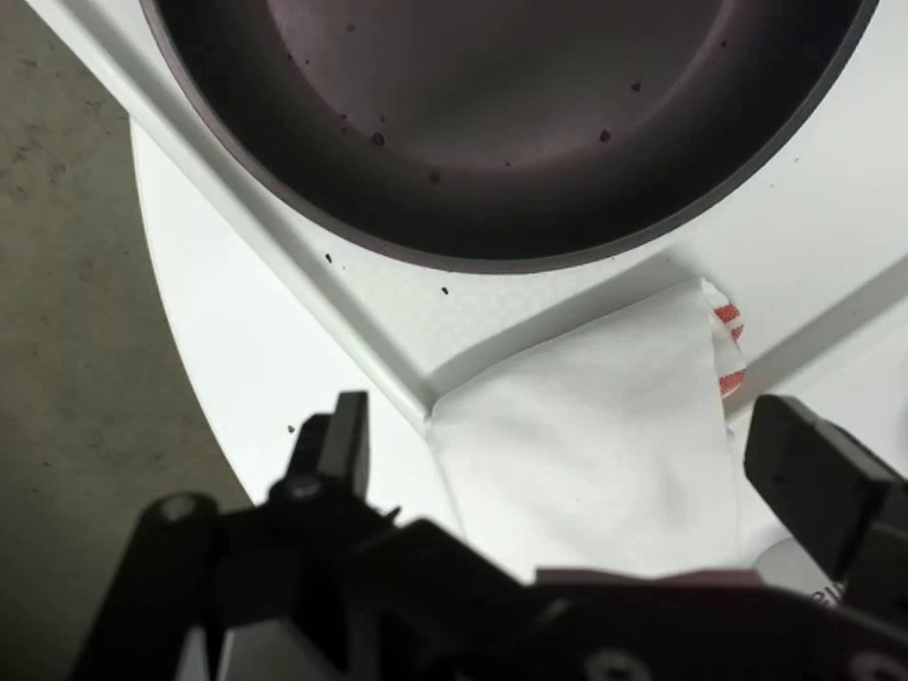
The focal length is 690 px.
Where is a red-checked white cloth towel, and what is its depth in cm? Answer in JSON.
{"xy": [578, 438], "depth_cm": 38.4}
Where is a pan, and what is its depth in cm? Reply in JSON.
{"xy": [497, 135], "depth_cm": 35.2}
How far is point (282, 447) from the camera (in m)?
0.410
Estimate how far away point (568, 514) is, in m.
0.401
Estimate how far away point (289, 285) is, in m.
0.358
